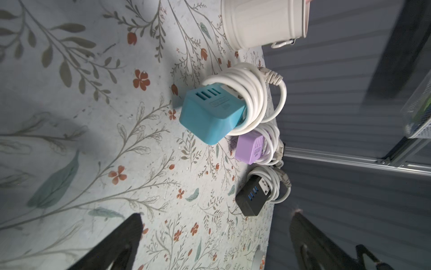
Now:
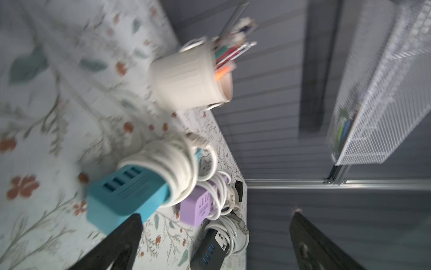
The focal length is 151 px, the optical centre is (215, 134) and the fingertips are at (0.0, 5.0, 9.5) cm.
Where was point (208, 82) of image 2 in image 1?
[291, 7]
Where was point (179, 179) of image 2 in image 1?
[255, 106]
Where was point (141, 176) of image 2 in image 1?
[223, 96]
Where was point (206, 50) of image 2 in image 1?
out of view
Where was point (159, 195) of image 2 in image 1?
[234, 118]
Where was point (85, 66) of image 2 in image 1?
out of view
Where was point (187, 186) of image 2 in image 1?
[256, 118]
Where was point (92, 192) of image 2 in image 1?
[188, 96]
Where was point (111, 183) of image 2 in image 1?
[201, 94]
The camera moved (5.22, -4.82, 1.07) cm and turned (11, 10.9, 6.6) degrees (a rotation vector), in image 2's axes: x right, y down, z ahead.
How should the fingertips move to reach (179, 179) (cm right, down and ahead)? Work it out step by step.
In image 1: (255, 106)
Lens distortion: small, but non-square pixels can throw off triangulation
Depth ≈ 17.6 cm
Right of the camera ≈ -4.1 cm
Down from the camera ≈ 4.9 cm
From the fingertips = (right, down, depth) - fingertips = (-4.1, 4.9, 17.6) - (0.0, 5.0, 9.5) = (-4.1, -0.1, 8.1) cm
If I closed now, would that point be between the fingertips? no
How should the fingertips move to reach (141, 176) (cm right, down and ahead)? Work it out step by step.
In image 1: (223, 96)
Lens distortion: small
Corrected for the turn = (223, 96) rotated by (-11, -10.9, -6.6) degrees = (192, 127)
Parallax in x = 192 - 141 = 51 px
Pixels from centre = 192 - 215 = -23 px
Depth = (focal length · move right - pixels from centre · move ahead) / parallax = (151 · 5.22 - (-23) · 1.07) / 51 = (788.22 - (-24.61)) / 51 = 812.83 / 51 = 15.9 cm
Right of the camera ≈ -7.7 cm
Down from the camera ≈ 4.1 cm
From the fingertips = (right, down, depth) - fingertips = (-7.7, 4.1, 15.9) - (0.0, 5.0, 9.5) = (-7.7, -0.9, 6.4) cm
If I closed now, would that point be between the fingertips? no
